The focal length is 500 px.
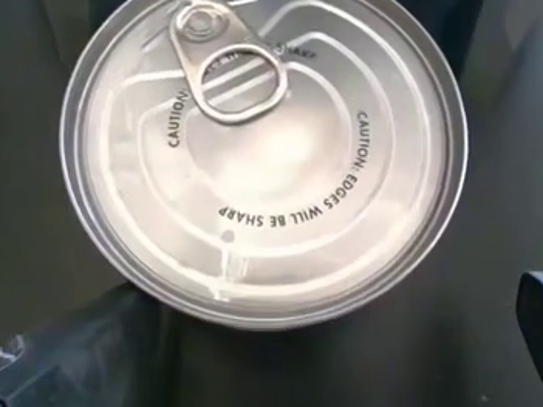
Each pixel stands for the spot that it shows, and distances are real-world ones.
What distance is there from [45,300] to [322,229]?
7.8 cm

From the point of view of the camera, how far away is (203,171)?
0.101 metres

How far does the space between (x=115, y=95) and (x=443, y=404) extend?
0.354ft

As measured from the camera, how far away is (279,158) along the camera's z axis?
0.333ft

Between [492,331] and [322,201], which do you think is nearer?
[322,201]

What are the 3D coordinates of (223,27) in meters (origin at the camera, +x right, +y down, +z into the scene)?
(-0.010, -0.036, 0.105)

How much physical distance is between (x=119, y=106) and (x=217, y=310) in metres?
0.045

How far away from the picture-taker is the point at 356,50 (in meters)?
0.103

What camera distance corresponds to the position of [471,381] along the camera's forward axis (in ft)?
0.419

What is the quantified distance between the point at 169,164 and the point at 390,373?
7.8 cm

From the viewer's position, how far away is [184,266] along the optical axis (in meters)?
0.096

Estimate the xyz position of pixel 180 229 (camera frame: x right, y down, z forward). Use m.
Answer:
(-0.017, 0.005, 0.098)

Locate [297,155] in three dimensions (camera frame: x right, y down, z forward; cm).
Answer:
(0.5, -1.0, 10.1)

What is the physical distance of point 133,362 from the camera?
92mm

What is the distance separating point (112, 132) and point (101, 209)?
0.016m

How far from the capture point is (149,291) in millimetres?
93

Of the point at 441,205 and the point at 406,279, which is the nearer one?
the point at 441,205

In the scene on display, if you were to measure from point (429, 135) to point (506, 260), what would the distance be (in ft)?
0.202

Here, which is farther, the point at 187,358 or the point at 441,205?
the point at 187,358

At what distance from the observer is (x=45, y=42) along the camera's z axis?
0.156 m

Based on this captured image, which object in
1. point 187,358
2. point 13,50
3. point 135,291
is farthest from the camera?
point 13,50

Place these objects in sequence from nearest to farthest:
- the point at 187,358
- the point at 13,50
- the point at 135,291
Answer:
1. the point at 135,291
2. the point at 187,358
3. the point at 13,50

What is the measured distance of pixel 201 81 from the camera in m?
0.104
